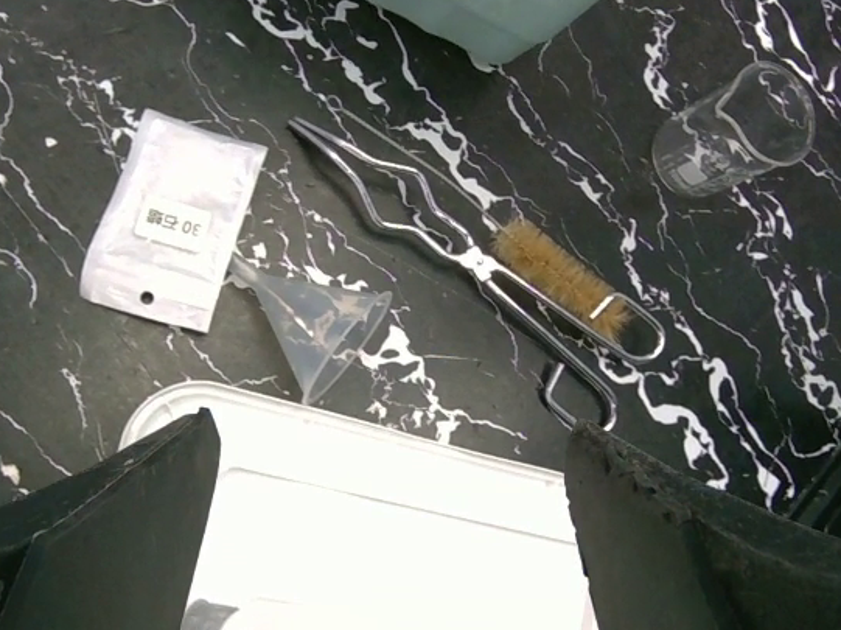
- If one person said the white packet near (173, 218) is left of the funnel and another said the funnel is left of the white packet near (173, 218), which claim would be wrong, the second claim or the first claim?
- the second claim
- If a waterline drawn on the image rose steadily from its bottom edge, which of the funnel or the white packet near (173, 218) would it reach first?
- the funnel
- If some code reports x(the funnel) > x(the white packet near (173, 218)) for this photo, which way across the image, right or left, does its x-axis run?
- right
- Working up from the photo's lower edge, would the funnel be met later than the white packet near (173, 218)?
- no
